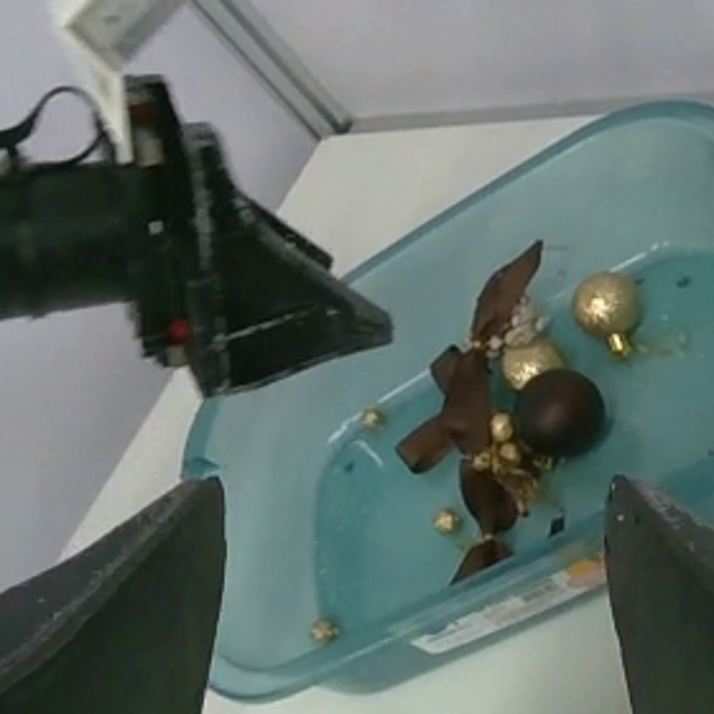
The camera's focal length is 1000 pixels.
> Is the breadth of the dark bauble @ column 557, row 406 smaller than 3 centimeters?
no
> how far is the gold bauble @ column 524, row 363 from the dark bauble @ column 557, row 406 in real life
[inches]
It's about 1.9 inches.
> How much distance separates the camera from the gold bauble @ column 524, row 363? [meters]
0.549 meters from the camera.
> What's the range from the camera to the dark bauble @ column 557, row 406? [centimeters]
The dark bauble @ column 557, row 406 sits about 50.9 centimeters away.
